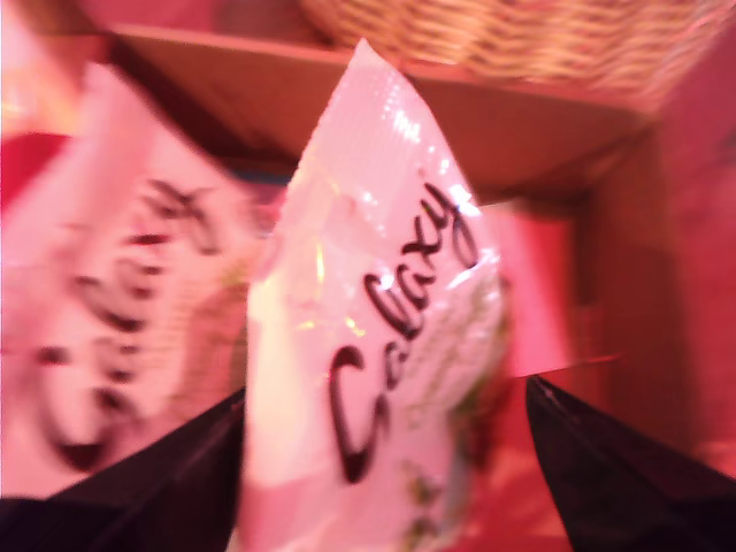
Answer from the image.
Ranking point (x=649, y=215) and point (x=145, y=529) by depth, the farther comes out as point (x=649, y=215).
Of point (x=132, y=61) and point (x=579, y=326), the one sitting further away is point (x=579, y=326).
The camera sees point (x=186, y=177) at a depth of fourteen centimetres.
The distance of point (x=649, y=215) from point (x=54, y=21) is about twenty-one centimetres.
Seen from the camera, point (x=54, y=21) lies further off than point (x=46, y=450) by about six centimetres.
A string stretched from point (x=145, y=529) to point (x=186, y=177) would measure nine centimetres.
